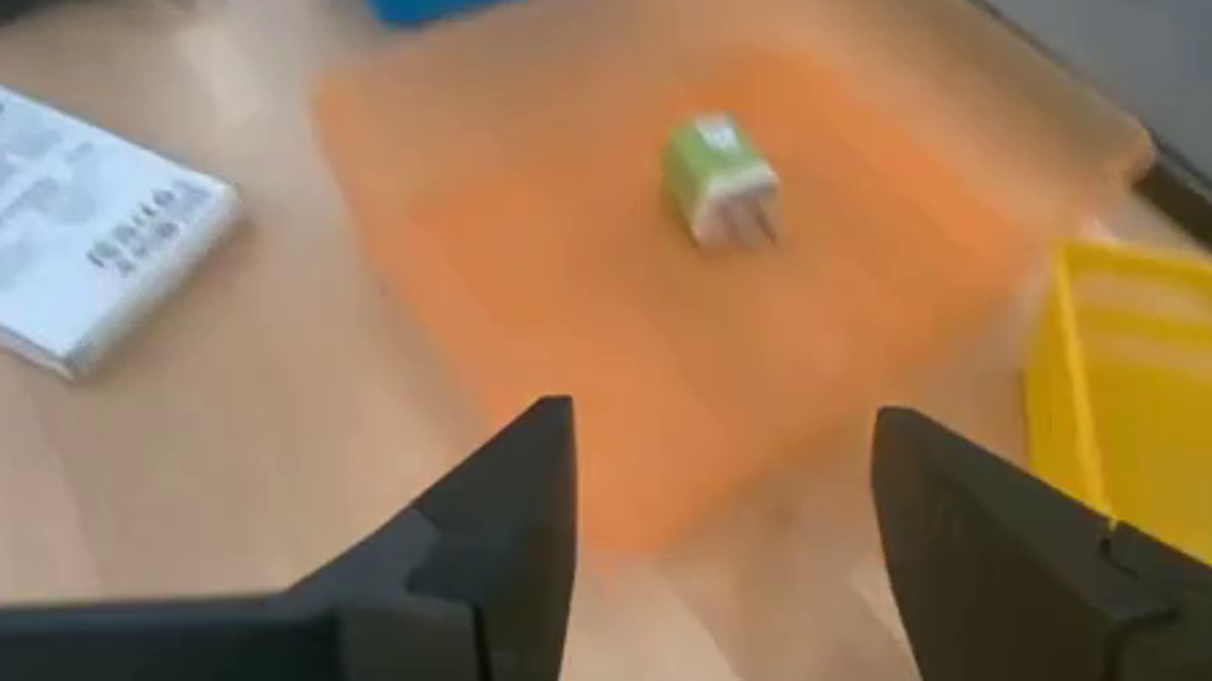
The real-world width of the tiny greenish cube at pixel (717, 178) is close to five centimetres.
